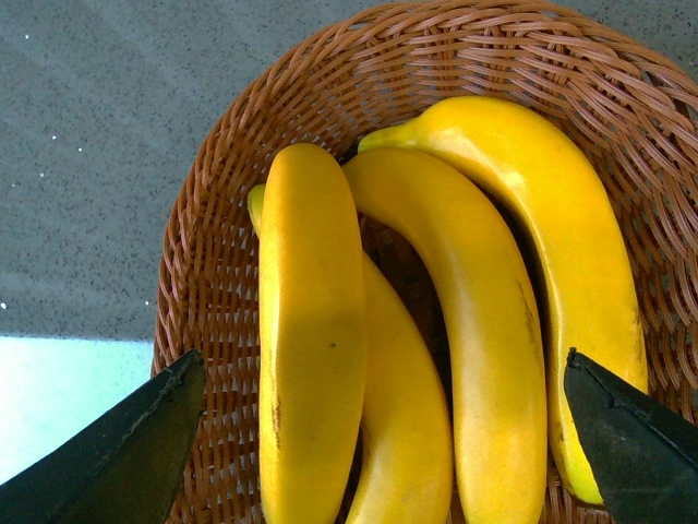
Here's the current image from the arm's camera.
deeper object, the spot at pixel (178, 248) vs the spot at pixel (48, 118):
the spot at pixel (48, 118)
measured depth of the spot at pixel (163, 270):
21 centimeters
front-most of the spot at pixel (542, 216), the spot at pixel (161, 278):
the spot at pixel (542, 216)
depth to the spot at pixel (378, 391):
16 centimeters
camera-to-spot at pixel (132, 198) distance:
31 centimeters
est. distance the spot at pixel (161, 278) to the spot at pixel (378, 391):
12 centimeters
